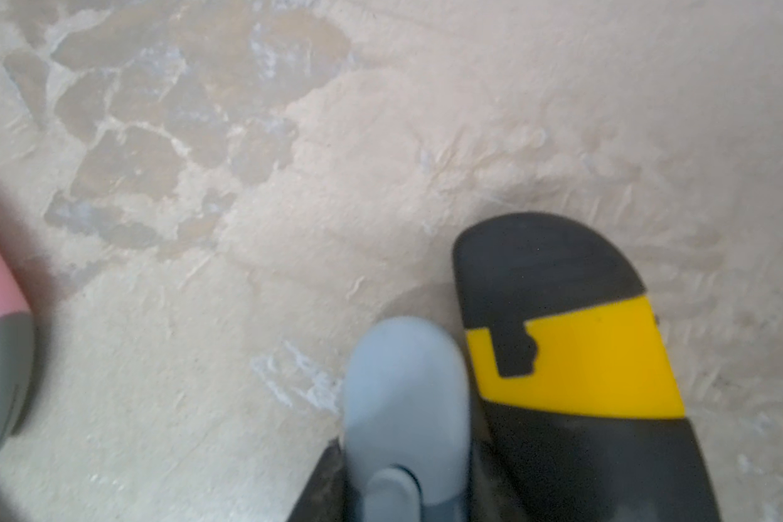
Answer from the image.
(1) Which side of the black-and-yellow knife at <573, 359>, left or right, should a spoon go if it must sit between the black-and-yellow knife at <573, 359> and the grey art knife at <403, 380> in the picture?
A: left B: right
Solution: A: left
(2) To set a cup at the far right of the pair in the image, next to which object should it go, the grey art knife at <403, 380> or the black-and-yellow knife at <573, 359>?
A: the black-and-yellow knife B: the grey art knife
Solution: A: the black-and-yellow knife
